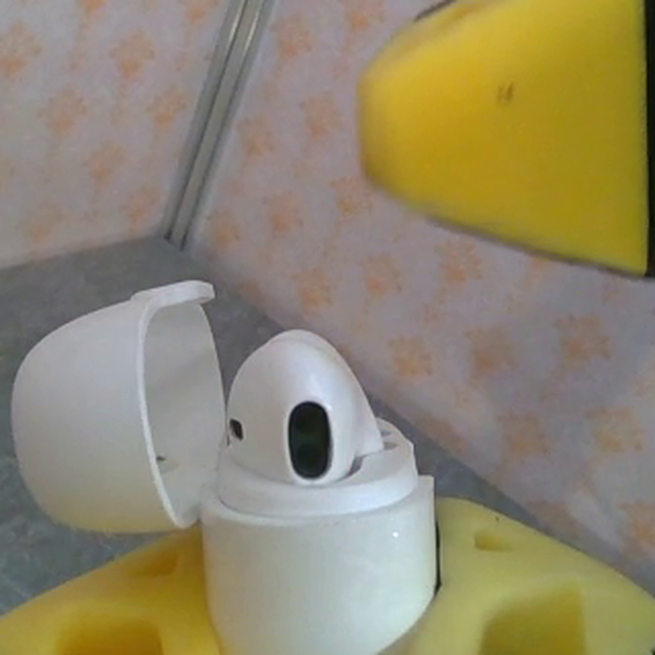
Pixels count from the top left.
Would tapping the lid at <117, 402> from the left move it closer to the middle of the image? Yes.
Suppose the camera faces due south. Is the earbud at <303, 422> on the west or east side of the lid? West.
